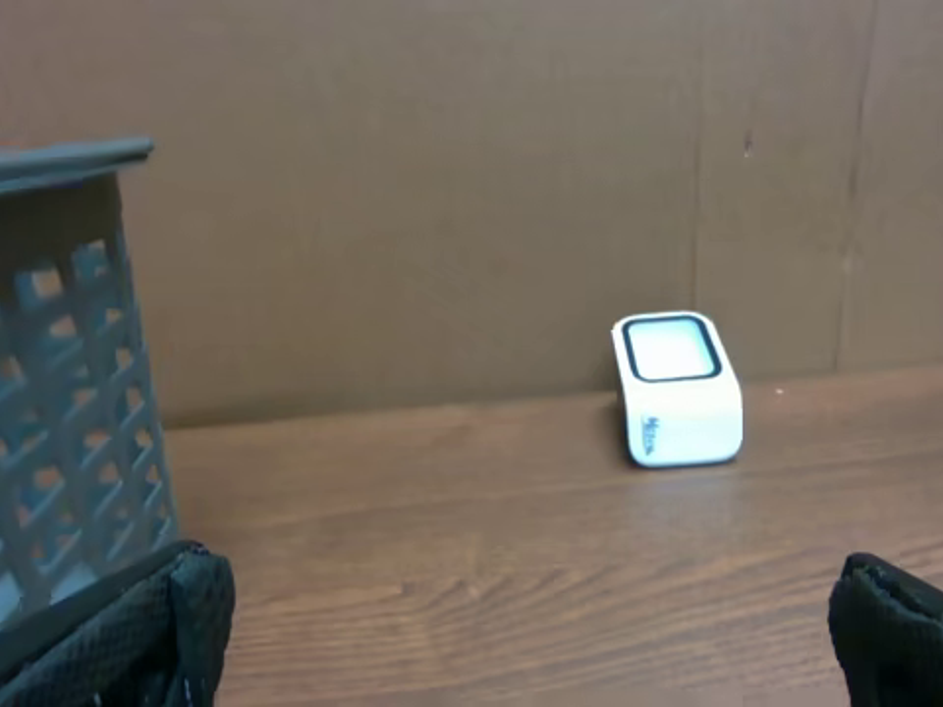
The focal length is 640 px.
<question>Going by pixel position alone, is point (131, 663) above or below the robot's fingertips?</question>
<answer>Point (131, 663) appears below the robot's fingertips in the image.</answer>
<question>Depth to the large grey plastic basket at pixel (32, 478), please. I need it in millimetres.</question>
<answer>235 mm from the camera.</answer>
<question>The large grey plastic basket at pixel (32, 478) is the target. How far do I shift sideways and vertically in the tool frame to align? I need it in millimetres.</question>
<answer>You'd move 183 mm left and 72 mm down.</answer>
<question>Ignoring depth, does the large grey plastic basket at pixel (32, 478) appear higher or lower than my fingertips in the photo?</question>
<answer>In the photo, the large grey plastic basket at pixel (32, 478) appears higher than the fingertips.</answer>
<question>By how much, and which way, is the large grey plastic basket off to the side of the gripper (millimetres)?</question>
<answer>About 183 mm left.</answer>
